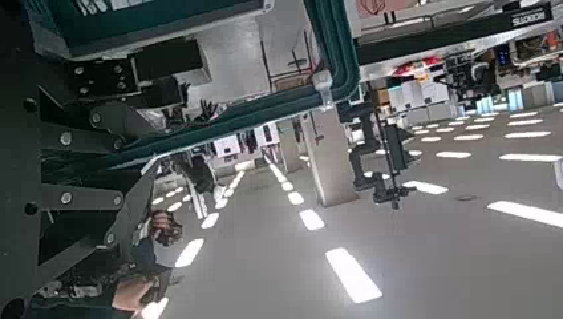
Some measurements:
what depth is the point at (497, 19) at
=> about 1.45 m
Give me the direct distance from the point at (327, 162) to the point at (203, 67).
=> about 3.71 m
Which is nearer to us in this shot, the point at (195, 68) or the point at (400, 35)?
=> the point at (400, 35)
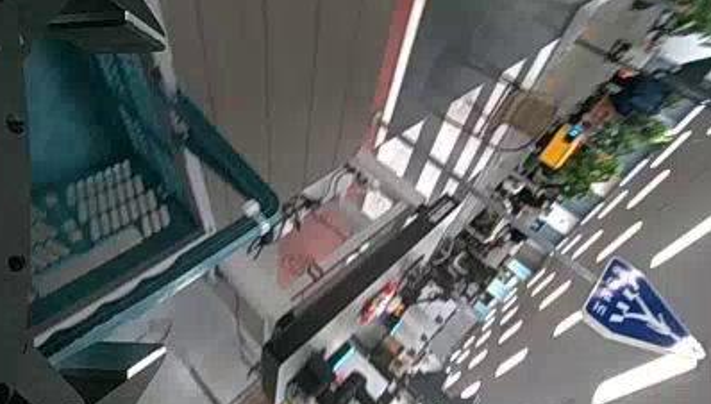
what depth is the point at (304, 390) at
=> about 1.61 m
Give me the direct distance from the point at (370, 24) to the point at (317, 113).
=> about 0.17 m
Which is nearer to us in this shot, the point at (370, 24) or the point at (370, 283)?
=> the point at (370, 24)
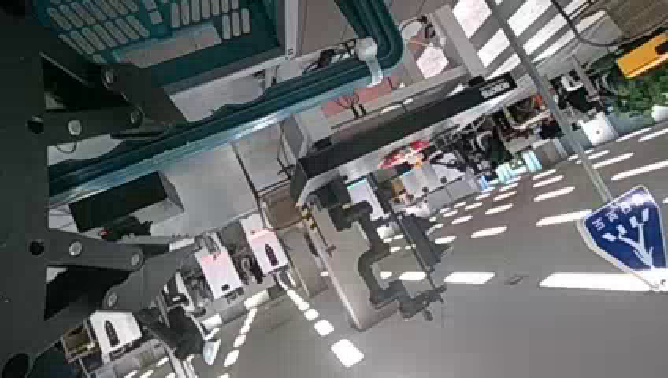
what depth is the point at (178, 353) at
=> about 2.11 m
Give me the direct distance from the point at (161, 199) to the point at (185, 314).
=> about 0.80 m
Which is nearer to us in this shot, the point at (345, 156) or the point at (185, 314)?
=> the point at (345, 156)
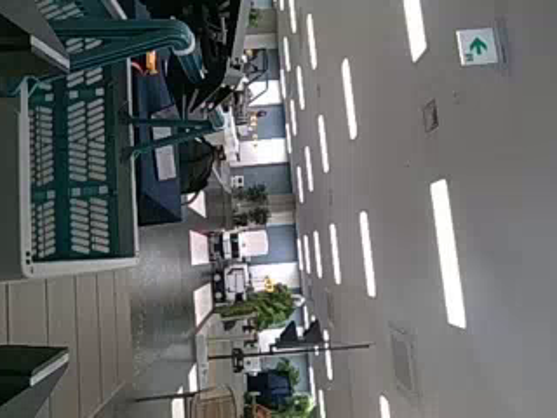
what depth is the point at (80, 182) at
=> about 0.43 m
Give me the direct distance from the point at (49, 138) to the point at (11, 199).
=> about 0.24 m
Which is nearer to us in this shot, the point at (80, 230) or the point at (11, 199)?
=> the point at (11, 199)
